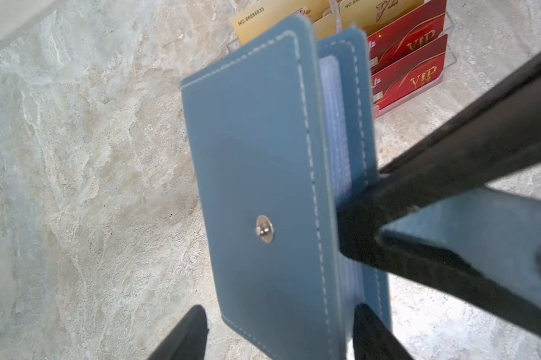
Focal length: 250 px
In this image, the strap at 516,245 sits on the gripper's right.
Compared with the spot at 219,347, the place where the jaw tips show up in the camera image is higher.
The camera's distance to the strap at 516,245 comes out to 0.055 m.
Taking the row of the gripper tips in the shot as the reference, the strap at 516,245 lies above it.
